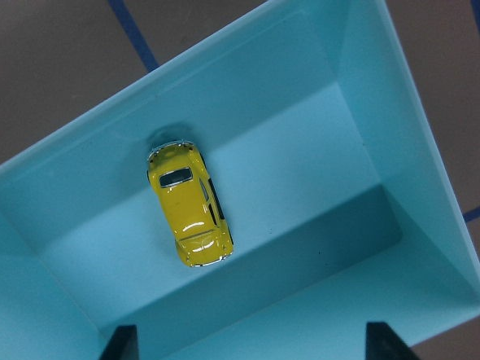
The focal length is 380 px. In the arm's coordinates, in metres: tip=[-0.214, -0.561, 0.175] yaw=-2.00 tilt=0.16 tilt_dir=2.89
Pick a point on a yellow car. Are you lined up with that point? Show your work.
Yellow car: pixel (179, 177)
Spot straight below the gripper: (229, 208)
Error right in the image ≈ -0.039 m
Error up in the image ≈ 0.038 m
Image right, in the arm's axes = (cos(yaw), sin(yaw)) = (cos(-2.00), sin(-2.00)) = (-0.416, -0.909)
Image up, in the arm's axes = (-sin(yaw), cos(yaw)) = (0.909, -0.416)
Move = error right × image right + error up × image up = -0.039 × (-0.416, -0.909) + 0.038 × (0.909, -0.416) = (0.051, 0.020) m
New position = tip + move = (-0.214, -0.561) + (0.051, 0.020) = (-0.163, -0.541) m
Length of the move = √(0.051² + 0.020²) = 0.055 m
Lined up (within 0.02 m)? 0.055 ≥ 0.02, so no
